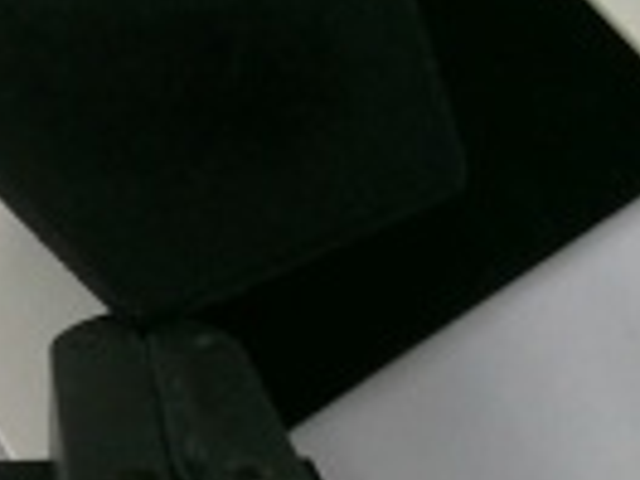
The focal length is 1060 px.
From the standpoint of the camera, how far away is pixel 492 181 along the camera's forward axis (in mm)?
190

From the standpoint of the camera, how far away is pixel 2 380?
0.161 metres

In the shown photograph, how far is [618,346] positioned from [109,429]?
122 mm

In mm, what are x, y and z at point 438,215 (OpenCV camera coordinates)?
(18, -4, 185)

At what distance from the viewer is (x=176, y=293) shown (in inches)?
3.83

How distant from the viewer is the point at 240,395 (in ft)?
0.293

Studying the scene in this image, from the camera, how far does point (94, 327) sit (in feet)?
0.353

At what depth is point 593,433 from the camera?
18.1 centimetres

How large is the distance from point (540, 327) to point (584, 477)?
25 mm

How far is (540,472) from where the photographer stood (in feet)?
0.578

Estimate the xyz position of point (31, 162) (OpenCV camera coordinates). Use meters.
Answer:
(-0.026, -0.007, 0.094)

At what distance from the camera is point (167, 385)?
0.296 ft

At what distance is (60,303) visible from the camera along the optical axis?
6.62 inches

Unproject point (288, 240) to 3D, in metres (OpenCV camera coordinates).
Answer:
(-0.003, 0.000, 0.099)
